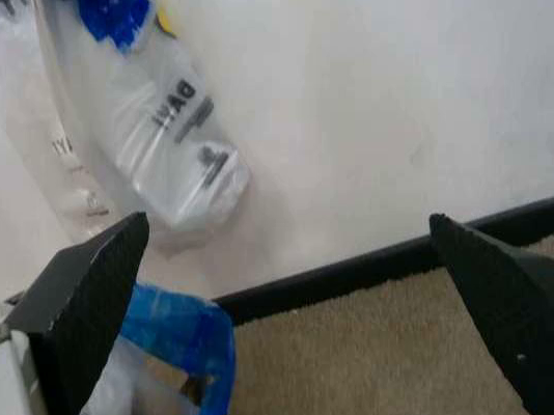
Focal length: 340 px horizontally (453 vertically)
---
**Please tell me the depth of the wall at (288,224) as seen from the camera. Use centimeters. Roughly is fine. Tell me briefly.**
49 centimeters from the camera.

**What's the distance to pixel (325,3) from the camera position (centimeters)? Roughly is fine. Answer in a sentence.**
Its depth is about 37 centimeters.

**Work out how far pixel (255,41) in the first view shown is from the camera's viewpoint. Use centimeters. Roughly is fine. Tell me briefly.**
Roughly 38 centimeters from the viewpoint.

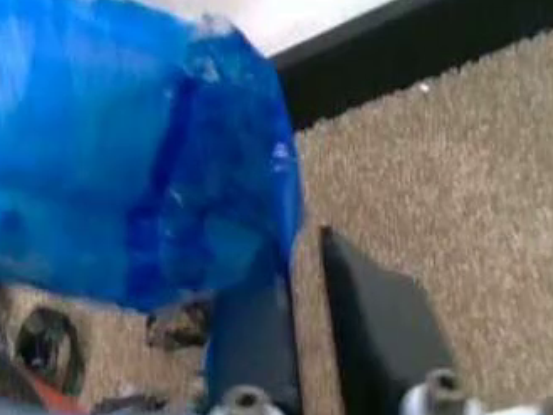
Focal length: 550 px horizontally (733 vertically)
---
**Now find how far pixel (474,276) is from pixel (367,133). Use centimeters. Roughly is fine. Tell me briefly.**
roughly 10 centimeters

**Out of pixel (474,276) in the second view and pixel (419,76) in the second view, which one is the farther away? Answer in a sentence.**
Pixel (419,76) in the second view sits farther back.

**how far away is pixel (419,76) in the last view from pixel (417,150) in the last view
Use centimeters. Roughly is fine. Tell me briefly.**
roughly 4 centimeters

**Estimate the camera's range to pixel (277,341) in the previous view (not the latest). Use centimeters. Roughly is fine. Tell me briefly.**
Around 52 centimeters.

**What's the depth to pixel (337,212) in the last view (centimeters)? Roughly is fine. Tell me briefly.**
Estimated at 35 centimeters.

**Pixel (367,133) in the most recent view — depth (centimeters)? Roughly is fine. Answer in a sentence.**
The camera is 36 centimeters from pixel (367,133) in the most recent view.

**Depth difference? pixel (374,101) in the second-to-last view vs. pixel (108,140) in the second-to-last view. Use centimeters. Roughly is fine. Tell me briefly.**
Around 8 centimeters deeper.

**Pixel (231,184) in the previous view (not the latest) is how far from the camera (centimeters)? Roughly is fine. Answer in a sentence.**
The camera is 42 centimeters from pixel (231,184) in the previous view (not the latest).

